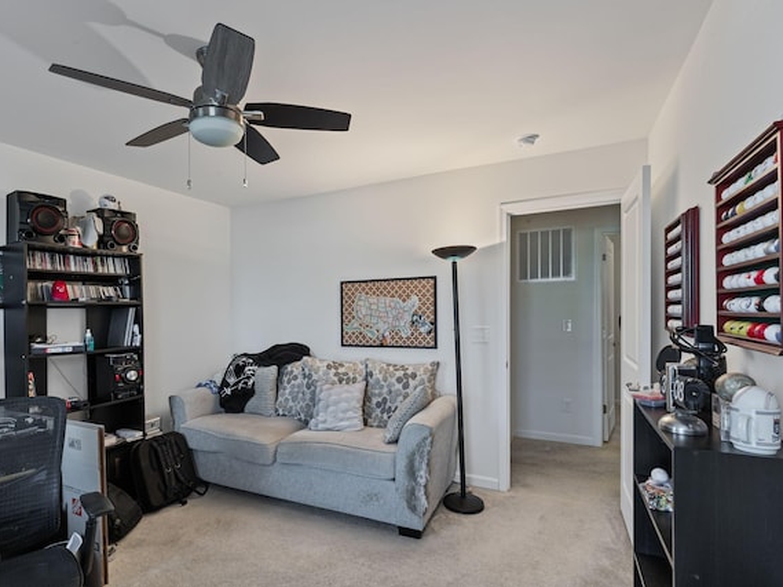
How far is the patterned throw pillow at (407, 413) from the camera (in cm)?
281.4
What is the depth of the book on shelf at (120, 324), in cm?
324.0
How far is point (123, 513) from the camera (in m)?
2.694
